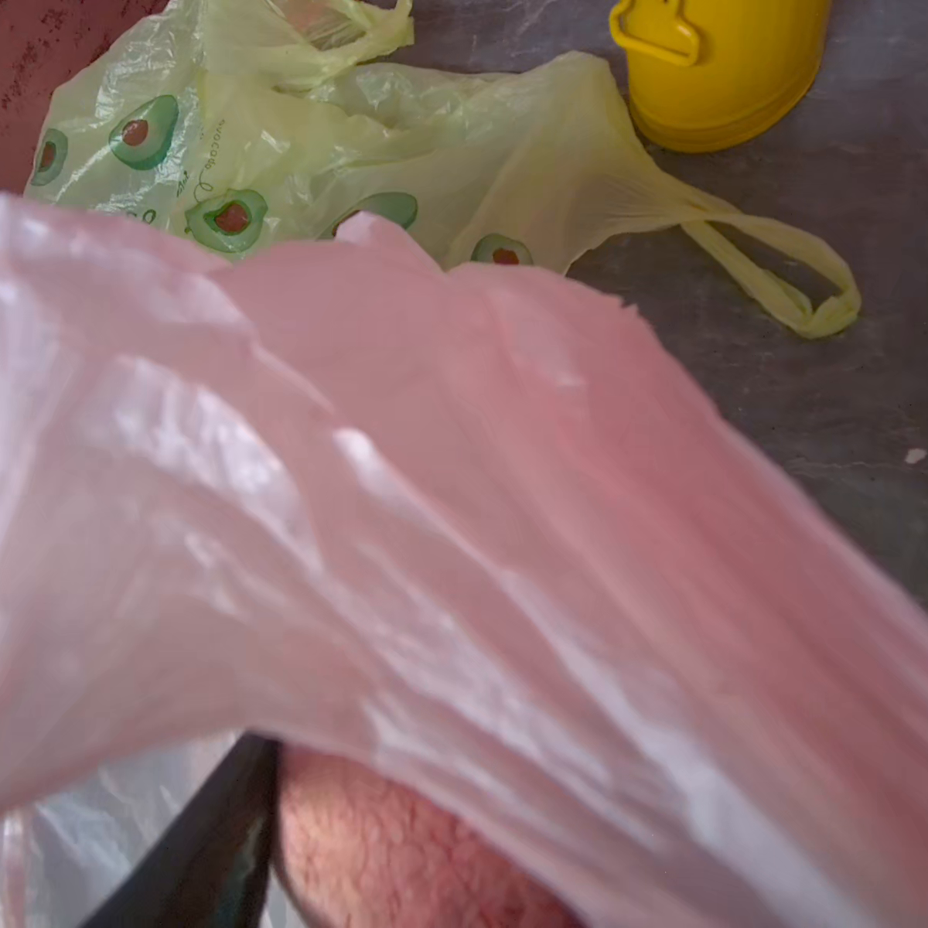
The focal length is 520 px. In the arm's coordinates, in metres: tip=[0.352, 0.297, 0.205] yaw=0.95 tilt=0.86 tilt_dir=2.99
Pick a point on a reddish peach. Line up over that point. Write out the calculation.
Reddish peach: at (395, 851)
Spot straight below the gripper: (425, 751)
Error right in the picture: about 0.006 m, after correcting for the viewing angle (in raw pixels, the point is left of the landing spot)
Error up in the picture: about -0.008 m
Picture right, in the arm's axes = (cos(yaw), sin(yaw)) = (cos(0.95), sin(0.95)) = (0.582, 0.813)
Picture up, in the arm's axes = (-sin(yaw), cos(yaw)) = (-0.813, 0.582)
Move = error right * picture right + error up * picture up = 0.006 * (0.582, 0.813) + (-0.008) * (-0.813, 0.582) = (0.010, 0.000) m
Goal = tip + move = (0.352, 0.297) + (0.010, 0.000) = (0.362, 0.297) m
Distance to move = sqrt(0.010^2 + 0.000^2) = 0.010 m
Already lined up (within 0.02 m)? 0.010 < 0.02, so yes
